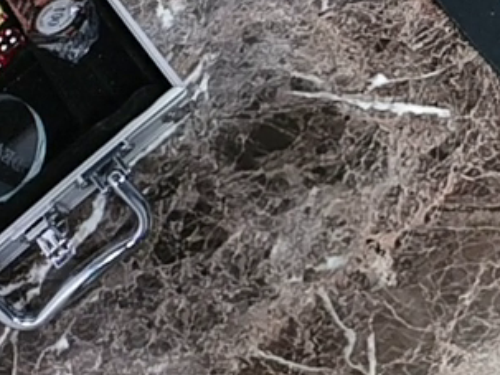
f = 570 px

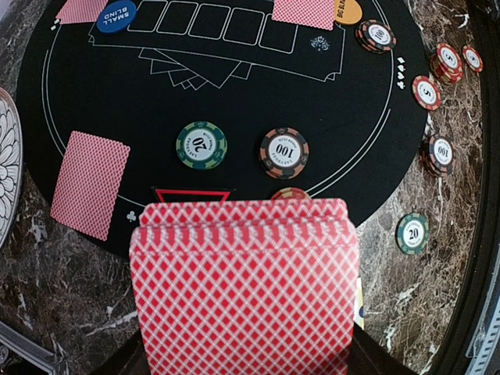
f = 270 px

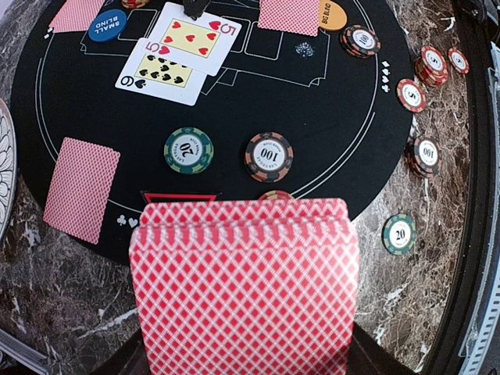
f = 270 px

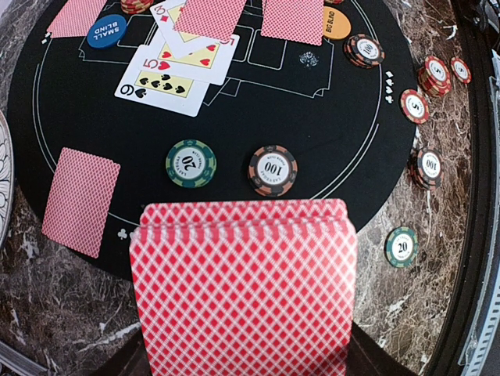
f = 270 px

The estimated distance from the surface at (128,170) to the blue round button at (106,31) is 163 mm.
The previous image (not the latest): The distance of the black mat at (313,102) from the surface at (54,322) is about 346 mm.
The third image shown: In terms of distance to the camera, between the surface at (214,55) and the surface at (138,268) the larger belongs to the surface at (214,55).
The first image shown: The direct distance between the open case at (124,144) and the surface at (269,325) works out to 113 mm.
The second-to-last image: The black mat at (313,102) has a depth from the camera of 237 mm.
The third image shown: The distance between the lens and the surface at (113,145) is 228 mm.
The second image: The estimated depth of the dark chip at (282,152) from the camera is 213 mm.
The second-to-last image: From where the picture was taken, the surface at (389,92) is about 241 mm away.
